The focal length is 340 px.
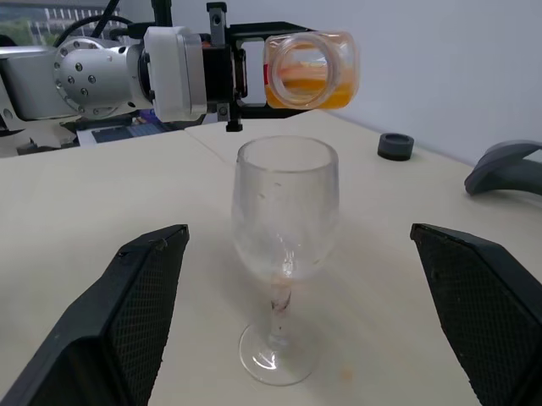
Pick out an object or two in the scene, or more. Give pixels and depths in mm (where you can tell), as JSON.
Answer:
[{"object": "wine glass", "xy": [283, 255]}, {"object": "bottle", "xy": [311, 71], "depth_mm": 186}, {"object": "drink", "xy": [316, 95], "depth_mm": 189}]

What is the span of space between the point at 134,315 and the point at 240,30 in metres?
0.203

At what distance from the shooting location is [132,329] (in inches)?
2.54

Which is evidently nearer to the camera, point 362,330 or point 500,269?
point 500,269

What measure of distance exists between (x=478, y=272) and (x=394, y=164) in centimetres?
54.0

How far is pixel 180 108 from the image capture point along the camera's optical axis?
0.201 meters

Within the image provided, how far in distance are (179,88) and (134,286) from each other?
15.8cm

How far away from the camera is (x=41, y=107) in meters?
0.240

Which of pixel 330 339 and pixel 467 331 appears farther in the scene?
pixel 330 339

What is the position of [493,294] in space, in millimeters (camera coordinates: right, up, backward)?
(46, -19, -67)

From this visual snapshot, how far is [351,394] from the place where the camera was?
235 millimetres

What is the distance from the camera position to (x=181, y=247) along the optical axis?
0.097m

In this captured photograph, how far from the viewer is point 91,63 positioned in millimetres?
229

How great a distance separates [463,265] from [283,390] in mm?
204

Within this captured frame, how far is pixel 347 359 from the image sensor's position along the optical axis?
0.259 m

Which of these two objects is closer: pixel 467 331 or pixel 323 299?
pixel 467 331

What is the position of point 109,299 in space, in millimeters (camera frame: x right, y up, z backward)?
(-29, -18, -62)

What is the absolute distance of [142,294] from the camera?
6.9 centimetres
